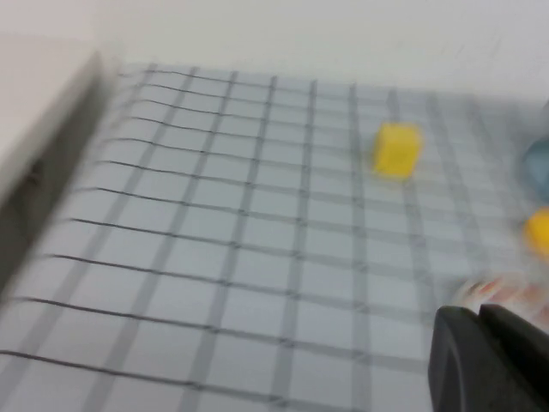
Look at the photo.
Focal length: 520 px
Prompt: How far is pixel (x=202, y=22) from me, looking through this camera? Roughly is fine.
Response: Roughly 24 inches from the viewpoint.

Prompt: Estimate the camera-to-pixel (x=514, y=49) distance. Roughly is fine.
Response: It's about 25 inches away.

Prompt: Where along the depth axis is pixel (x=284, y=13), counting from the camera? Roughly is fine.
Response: I'd say 24 inches.

